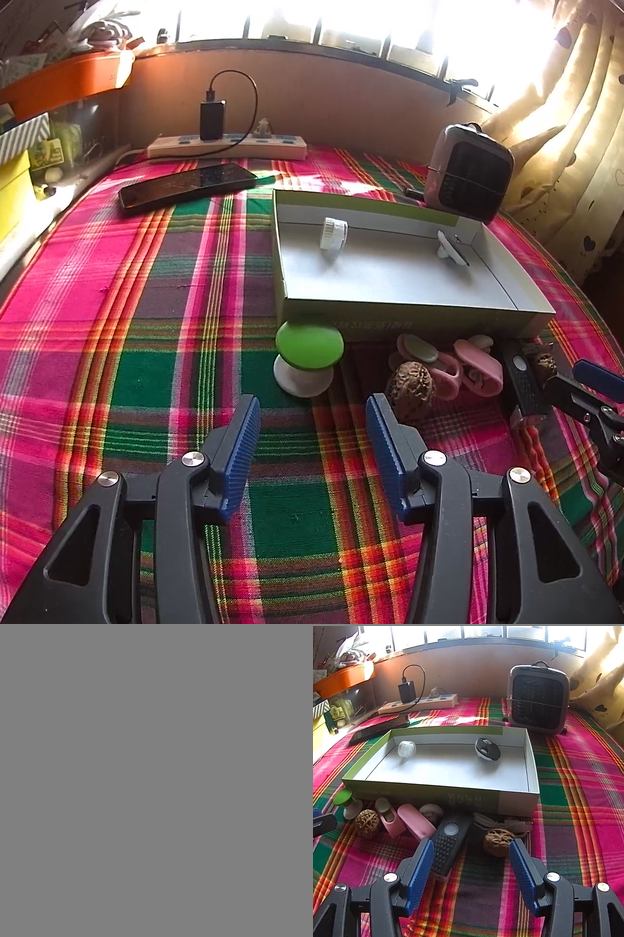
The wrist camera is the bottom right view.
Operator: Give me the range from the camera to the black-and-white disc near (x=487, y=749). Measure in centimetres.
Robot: around 25.3 centimetres
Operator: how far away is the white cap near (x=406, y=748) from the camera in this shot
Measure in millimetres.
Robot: around 268 millimetres
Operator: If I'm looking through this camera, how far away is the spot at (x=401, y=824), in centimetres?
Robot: around 16.6 centimetres
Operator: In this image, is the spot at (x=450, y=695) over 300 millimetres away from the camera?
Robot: yes
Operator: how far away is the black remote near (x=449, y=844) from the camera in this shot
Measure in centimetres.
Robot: around 14.0 centimetres
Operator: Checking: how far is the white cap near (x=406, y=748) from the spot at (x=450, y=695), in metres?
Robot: around 0.320 metres
